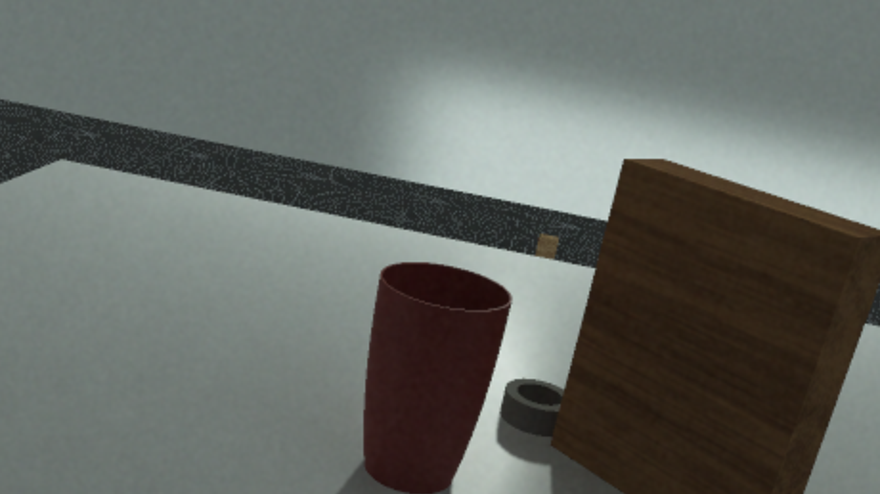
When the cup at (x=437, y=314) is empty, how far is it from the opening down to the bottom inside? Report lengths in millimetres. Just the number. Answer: 114
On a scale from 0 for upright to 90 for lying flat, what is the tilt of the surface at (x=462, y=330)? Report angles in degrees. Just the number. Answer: 1
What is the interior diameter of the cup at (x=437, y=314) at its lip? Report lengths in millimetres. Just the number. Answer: 71
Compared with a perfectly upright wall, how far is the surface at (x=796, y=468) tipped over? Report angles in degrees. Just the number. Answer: 0
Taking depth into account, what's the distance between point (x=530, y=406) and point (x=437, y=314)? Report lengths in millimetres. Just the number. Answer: 167
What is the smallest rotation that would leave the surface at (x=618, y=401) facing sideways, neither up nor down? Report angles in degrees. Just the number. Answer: 0
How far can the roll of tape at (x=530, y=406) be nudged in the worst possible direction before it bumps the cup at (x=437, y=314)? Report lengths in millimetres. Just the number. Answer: 75
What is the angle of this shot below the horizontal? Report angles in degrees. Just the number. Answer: 16
